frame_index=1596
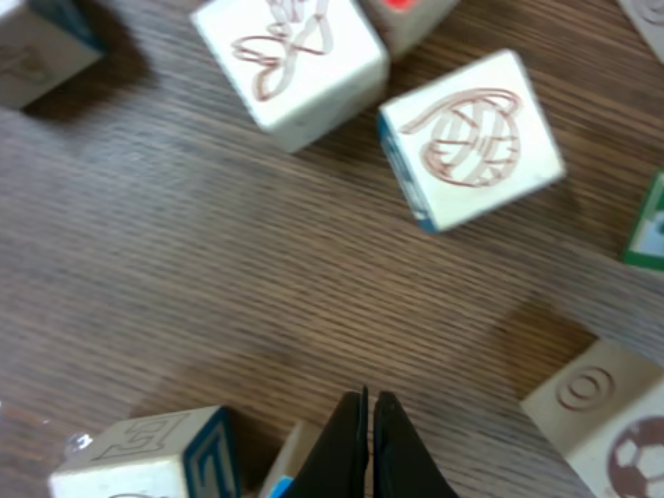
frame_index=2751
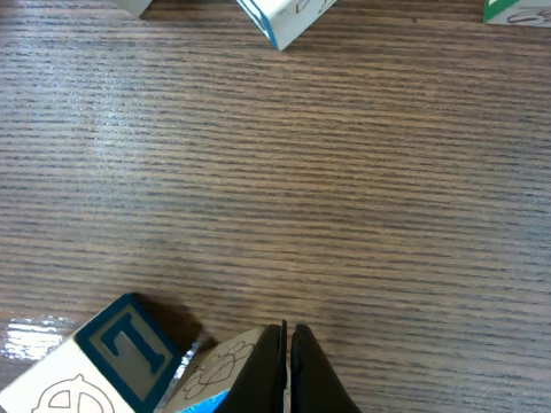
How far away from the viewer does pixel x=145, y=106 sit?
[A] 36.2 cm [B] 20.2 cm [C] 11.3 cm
C
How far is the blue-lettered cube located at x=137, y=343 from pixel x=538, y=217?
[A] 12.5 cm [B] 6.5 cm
A
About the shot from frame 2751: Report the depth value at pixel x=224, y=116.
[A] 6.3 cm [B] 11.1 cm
B
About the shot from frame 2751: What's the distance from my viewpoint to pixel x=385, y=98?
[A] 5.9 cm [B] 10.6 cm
B
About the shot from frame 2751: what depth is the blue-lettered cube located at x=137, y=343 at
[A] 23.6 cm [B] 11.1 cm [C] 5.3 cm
B
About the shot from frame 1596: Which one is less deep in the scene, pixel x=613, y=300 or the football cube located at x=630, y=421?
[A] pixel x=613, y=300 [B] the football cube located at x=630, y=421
B
